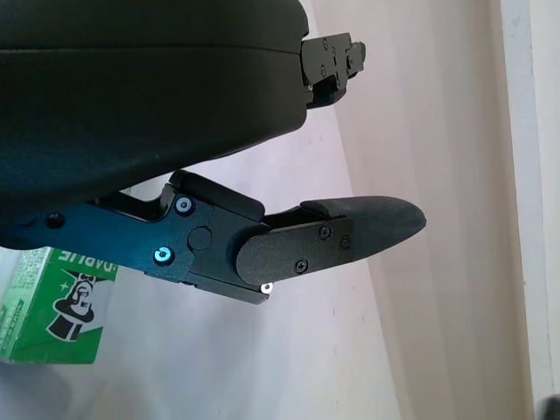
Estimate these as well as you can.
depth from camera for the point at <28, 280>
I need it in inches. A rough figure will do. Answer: Approximately 5 in
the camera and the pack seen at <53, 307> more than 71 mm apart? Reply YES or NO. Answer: YES
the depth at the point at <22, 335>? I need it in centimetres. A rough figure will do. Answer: Approximately 12 cm
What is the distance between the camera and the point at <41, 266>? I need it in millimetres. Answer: Approximately 136 mm
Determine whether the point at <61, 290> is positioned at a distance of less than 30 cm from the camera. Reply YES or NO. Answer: YES
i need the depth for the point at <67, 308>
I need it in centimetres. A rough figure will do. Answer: Approximately 14 cm
